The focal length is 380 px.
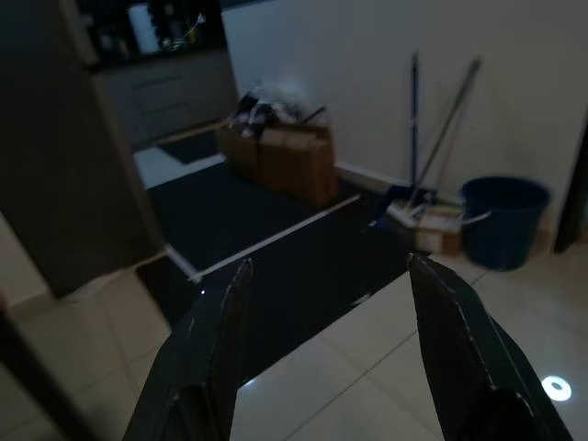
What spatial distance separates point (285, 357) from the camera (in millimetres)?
1108

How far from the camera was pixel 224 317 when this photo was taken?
0.081 m

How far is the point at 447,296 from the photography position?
0.084m

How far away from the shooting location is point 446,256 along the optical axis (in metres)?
1.407

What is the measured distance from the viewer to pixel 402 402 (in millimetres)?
955

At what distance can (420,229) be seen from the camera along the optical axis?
1.405 meters

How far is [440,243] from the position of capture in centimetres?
138.9

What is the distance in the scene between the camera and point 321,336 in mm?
1156
